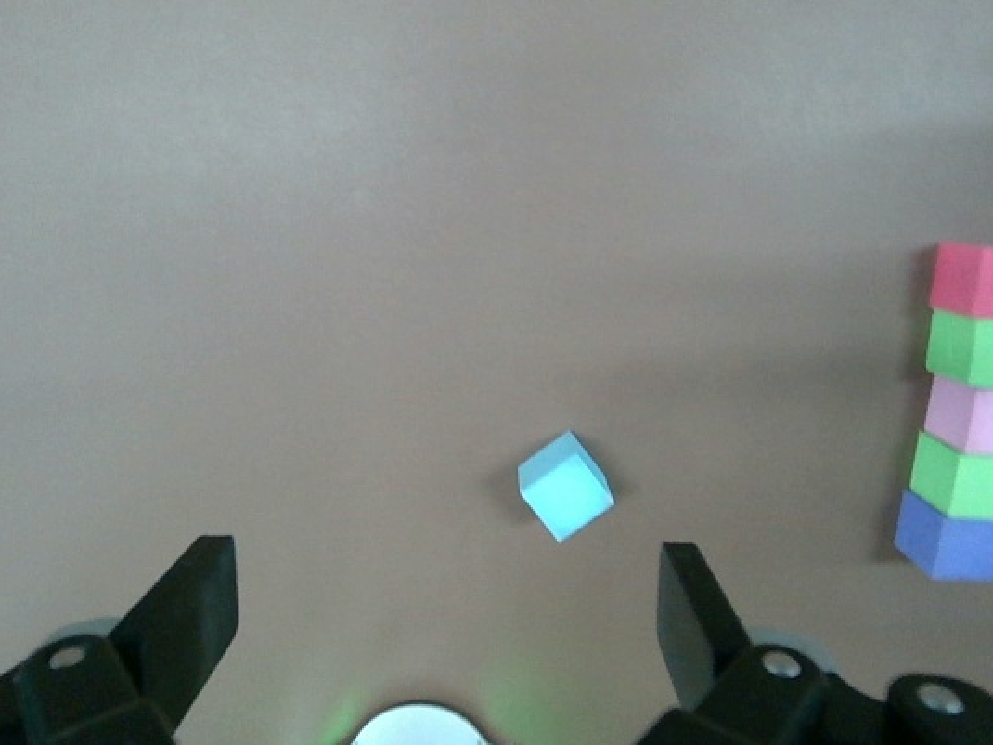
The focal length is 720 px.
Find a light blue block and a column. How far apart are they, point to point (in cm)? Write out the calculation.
Light blue block: at (563, 485), depth ~ 61.9 cm
Column: at (984, 417), depth ~ 62.1 cm
Gap across the image ~ 37.2 cm
Depth gap = 62.1 - 61.9 = 0.2 cm
Straight-line distance = sqrt(gap across the image**2 + depth gap**2) = sqrt(37.2**2 + 0.2**2) = 37.2 cm
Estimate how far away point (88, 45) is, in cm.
61.4
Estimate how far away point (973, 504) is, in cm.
63.7
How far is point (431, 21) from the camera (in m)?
0.614
